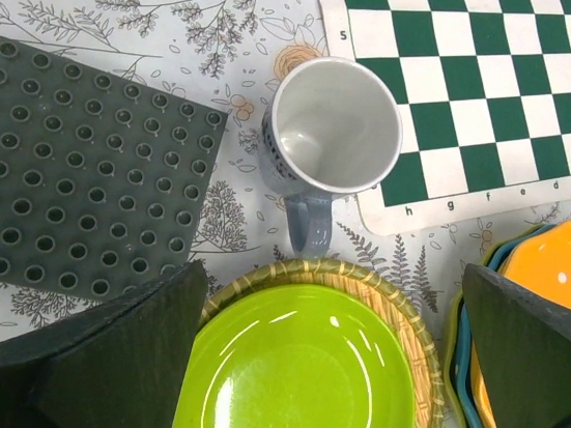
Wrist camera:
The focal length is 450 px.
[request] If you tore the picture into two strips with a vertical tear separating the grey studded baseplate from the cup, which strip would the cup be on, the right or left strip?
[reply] right
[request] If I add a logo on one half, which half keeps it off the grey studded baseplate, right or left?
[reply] right
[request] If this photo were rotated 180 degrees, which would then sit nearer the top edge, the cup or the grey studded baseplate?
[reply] the grey studded baseplate
